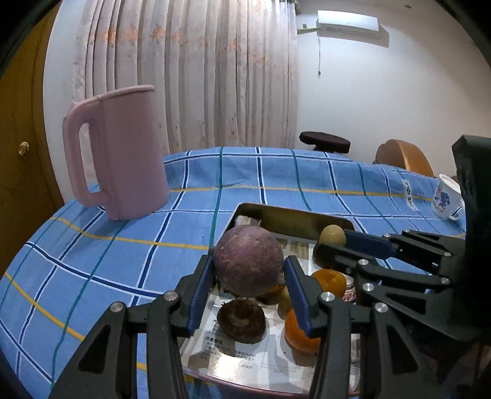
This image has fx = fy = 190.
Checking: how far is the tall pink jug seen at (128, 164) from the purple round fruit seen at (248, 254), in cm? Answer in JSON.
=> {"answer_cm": 24.6}
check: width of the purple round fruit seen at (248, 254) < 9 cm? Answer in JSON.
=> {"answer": true}
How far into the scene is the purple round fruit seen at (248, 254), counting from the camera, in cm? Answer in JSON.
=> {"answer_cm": 10.4}
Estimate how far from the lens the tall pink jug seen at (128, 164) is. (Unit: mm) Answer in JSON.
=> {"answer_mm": 240}
